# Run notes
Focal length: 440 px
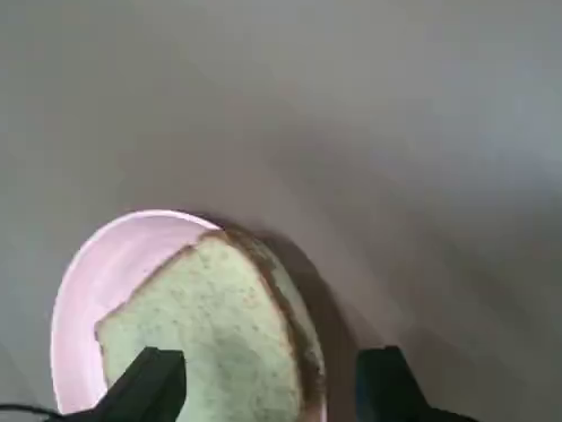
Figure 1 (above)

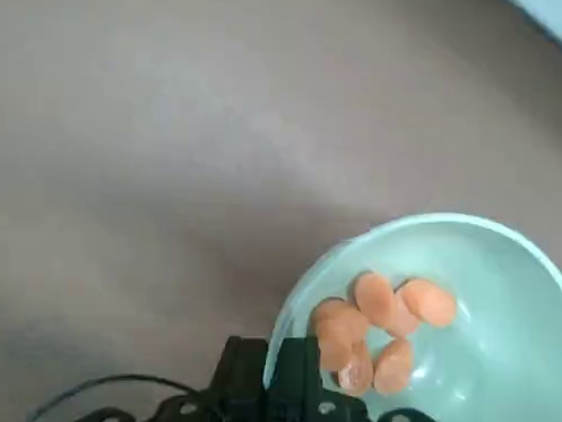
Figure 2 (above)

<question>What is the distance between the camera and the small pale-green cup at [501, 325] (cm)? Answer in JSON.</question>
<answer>{"estimate_cm": 16.7}</answer>
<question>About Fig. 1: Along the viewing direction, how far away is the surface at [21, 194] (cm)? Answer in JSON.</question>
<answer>{"estimate_cm": 35.4}</answer>
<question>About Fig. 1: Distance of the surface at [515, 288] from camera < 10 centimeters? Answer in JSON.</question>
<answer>{"estimate": false}</answer>
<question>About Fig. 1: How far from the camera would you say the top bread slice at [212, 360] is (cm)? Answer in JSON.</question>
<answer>{"estimate_cm": 20.1}</answer>
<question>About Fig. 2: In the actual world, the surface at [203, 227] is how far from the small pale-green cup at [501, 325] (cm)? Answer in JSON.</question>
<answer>{"estimate_cm": 16.3}</answer>
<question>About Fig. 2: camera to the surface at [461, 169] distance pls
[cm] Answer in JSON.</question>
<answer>{"estimate_cm": 26.3}</answer>
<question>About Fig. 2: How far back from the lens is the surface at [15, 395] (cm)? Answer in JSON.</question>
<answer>{"estimate_cm": 25.3}</answer>
